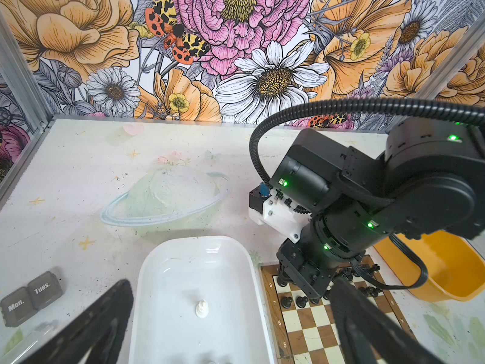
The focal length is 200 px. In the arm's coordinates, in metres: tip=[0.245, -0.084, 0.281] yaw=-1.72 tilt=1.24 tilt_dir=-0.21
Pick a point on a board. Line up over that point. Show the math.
Board: pixel (303, 328)
Where the gripper would land: (198, 355)
Offset right in the picture ≈ 0.159 m
Offset up in the picture ≈ 0.030 m
Picture right, in the arm's axes = (cos(yaw), sin(yaw)) = (cos(-1.72), sin(-1.72)) = (-0.149, -0.989)
Picture up, in the arm's axes = (-sin(yaw), cos(yaw)) = (0.989, -0.149)
Move = offset right × picture right + offset up × picture up = 0.159 × (-0.149, -0.989) + 0.030 × (0.989, -0.149) = (0.006, -0.162) m
Goal = tip + move = (0.245, -0.084) + (0.006, -0.162) = (0.251, -0.246) m
Distance to move = √(0.006² + (-0.162)²) = 0.162 m
Lined up already (within 0.02 m)? 0.162 ≥ 0.02, so no
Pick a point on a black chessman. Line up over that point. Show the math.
Black chessman: pixel (299, 300)
Where the gripper would land: (198, 355)
Offset right in the picture ≈ 0.159 m
Offset up in the picture ≈ 0.065 m
Picture right, in the arm's axes = (cos(yaw), sin(yaw)) = (cos(-1.72), sin(-1.72)) = (-0.149, -0.989)
Picture up, in the arm's axes = (-sin(yaw), cos(yaw)) = (0.989, -0.149)
Move = offset right × picture right + offset up × picture up = 0.159 × (-0.149, -0.989) + 0.065 × (0.989, -0.149) = (0.041, -0.167) m
Goal = tip + move = (0.245, -0.084) + (0.041, -0.167) = (0.286, -0.251) m
Distance to move = √(0.041² + (-0.167)²) = 0.172 m
Lined up already (within 0.02 m)? 0.172 ≥ 0.02, so no
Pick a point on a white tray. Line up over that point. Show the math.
White tray: pixel (192, 269)
Where the gripper would land: (198, 355)
Offset right in the picture ≈ -0.021 m
Offset up in the picture ≈ 0.108 m
Picture right, in the arm's axes = (cos(yaw), sin(yaw)) = (cos(-1.72), sin(-1.72)) = (-0.149, -0.989)
Picture up, in the arm's axes = (-sin(yaw), cos(yaw)) = (0.989, -0.149)
Move = offset right × picture right + offset up × picture up = -0.021 × (-0.149, -0.989) + 0.108 × (0.989, -0.149) = (0.110, 0.005) m
Goal = tip + move = (0.245, -0.084) + (0.110, 0.005) = (0.355, -0.079) m
Distance to move = √(0.110² + 0.005²) = 0.110 m
Lined up already (within 0.02 m)? 0.110 ≥ 0.02, so no
